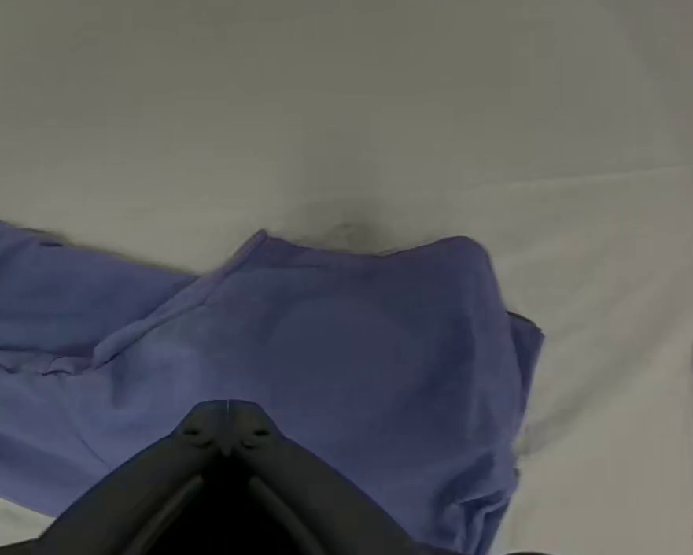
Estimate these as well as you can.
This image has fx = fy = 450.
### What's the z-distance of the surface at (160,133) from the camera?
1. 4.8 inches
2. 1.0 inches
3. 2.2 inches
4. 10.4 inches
4.

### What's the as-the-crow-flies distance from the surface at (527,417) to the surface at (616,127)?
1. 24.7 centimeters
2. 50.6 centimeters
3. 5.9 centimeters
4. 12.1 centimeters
1.

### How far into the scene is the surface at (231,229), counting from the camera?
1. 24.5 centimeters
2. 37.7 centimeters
1.

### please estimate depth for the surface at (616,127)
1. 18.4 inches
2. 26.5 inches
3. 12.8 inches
3.

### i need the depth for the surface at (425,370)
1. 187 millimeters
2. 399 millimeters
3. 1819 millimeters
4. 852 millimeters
1.

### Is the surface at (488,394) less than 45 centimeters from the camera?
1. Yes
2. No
1.

